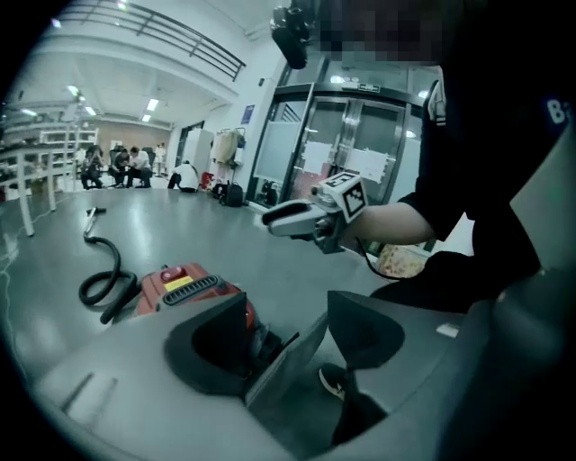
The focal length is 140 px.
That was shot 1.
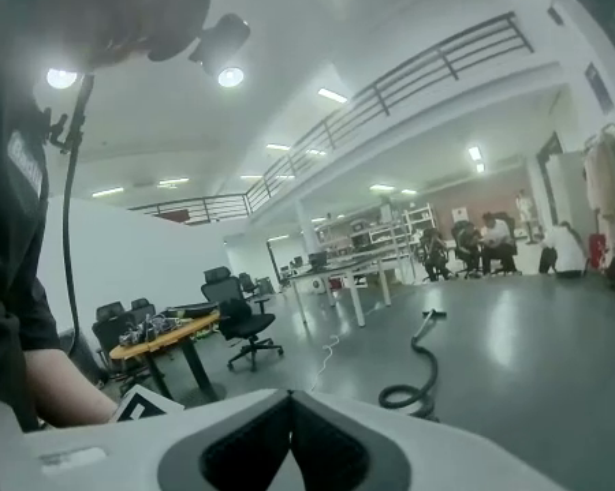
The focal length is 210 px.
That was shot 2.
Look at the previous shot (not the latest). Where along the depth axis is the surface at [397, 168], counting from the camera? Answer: 1.47 m
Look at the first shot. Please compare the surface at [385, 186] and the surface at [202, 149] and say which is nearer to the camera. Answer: the surface at [385, 186]
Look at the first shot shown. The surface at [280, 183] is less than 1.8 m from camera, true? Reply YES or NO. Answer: NO
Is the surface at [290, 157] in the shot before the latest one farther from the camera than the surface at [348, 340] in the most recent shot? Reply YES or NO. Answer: YES
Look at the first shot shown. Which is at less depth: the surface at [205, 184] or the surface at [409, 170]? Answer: the surface at [409, 170]
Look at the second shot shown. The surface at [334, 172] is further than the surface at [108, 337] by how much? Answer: 2.35 m
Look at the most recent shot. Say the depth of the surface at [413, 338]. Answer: 1.49 m
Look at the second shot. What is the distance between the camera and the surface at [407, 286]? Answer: 3.05 m
